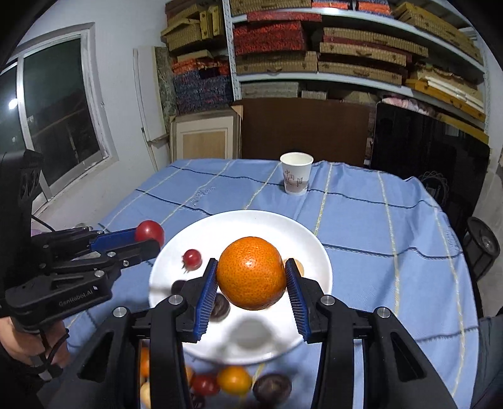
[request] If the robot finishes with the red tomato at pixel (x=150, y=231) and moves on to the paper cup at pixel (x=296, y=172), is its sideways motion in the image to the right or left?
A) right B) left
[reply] A)
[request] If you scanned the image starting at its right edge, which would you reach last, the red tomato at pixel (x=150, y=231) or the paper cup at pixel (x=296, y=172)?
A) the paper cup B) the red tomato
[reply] B)
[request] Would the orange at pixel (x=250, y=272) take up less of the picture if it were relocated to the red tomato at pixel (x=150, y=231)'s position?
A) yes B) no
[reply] A)
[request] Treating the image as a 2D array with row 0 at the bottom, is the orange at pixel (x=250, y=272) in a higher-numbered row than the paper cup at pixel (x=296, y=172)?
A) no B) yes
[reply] A)
